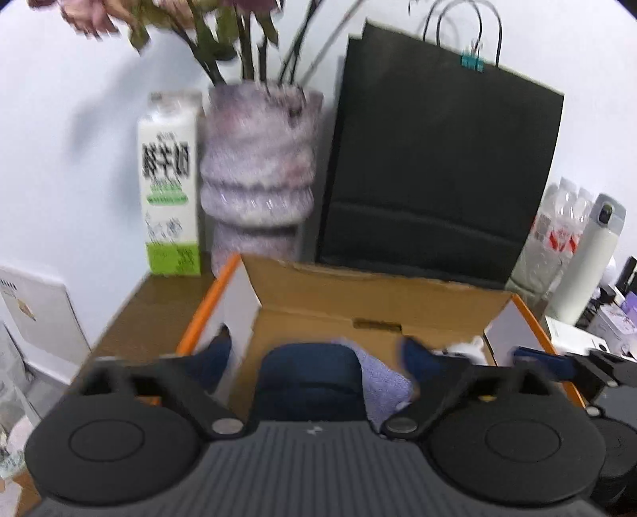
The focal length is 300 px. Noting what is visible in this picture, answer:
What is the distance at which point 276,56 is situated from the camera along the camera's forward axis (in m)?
0.310

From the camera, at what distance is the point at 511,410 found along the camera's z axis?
5.6 centimetres

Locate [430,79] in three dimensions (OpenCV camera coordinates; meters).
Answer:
(0.118, -0.193, 0.247)

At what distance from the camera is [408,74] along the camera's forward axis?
0.245 metres

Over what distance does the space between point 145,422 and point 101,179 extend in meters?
0.512

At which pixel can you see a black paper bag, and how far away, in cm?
(438,159), 28.3 cm

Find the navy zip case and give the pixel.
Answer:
[311,386]

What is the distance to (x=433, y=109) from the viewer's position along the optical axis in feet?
0.855

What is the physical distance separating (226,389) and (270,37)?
0.304 metres

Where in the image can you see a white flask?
(585, 259)

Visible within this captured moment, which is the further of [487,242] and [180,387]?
[487,242]

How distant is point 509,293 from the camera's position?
0.305 m

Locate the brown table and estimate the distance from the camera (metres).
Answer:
(159, 302), 0.319 metres

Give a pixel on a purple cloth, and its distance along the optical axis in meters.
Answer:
(382, 382), 0.240 meters

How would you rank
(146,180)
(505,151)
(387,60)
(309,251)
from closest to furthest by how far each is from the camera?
(387,60) < (505,151) < (146,180) < (309,251)

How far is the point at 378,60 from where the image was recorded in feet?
0.781

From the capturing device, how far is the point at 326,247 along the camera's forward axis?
0.330 meters

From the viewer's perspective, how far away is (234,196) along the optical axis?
287 millimetres

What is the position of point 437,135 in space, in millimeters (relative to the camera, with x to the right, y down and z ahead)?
(127, -137, 272)

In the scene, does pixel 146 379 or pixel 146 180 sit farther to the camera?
pixel 146 180

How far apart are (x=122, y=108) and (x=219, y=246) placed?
28.8cm

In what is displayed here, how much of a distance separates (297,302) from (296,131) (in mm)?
180

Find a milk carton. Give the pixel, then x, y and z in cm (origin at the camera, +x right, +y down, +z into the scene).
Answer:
(169,191), at (-17.1, -8.7, 31.0)
